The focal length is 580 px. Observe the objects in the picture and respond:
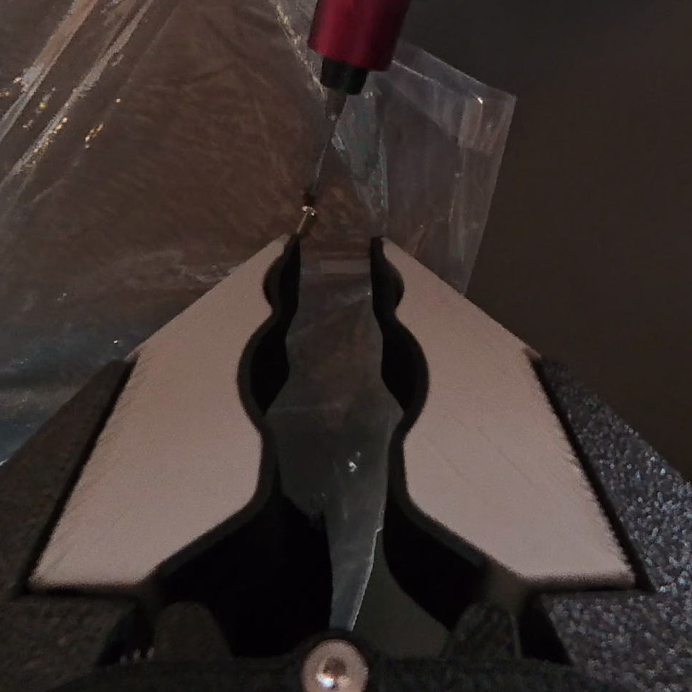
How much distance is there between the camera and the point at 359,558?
14.6 centimetres

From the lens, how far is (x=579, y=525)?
0.071 meters

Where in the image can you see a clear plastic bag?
[63,167]

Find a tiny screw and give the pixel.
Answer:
(310, 219)

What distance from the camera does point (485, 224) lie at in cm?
15.6

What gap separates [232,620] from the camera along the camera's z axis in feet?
0.464

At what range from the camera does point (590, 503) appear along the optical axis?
2.89 inches

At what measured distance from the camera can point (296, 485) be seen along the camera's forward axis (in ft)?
0.482

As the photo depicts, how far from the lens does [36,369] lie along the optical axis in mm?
148

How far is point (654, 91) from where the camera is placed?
0.162 m
